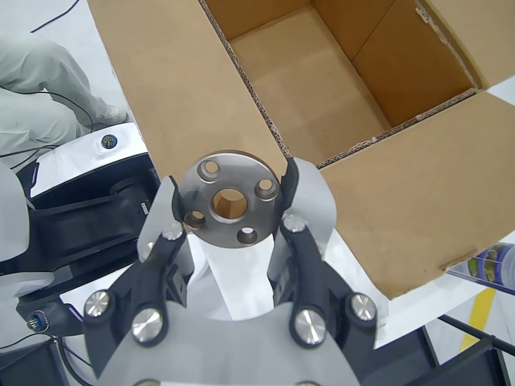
In reality, the round metal flange near column 232, row 196 is 0.052 m wide.
